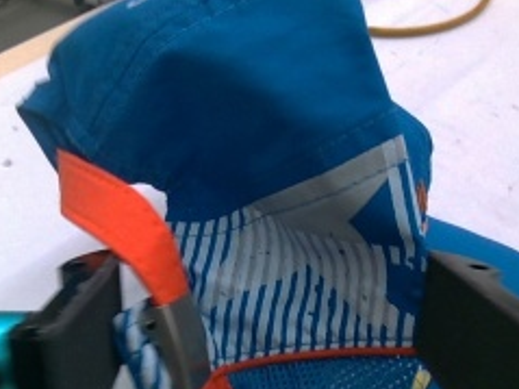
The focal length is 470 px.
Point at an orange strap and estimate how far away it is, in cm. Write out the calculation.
Location: (103, 205)
Opposite edges: (105, 242), (145, 199)
Span in pixels = sqrt((145 - 105)**2 + (242 - 199)**2) = 59 px
Physical span ~ 1.2 cm
Distance from the camera = focal length * physical span / span in pixels = 470 * 1.2 / 59 = 9.6 cm
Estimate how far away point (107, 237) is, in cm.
9.6
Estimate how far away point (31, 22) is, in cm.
176.1
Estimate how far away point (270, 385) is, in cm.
11.3
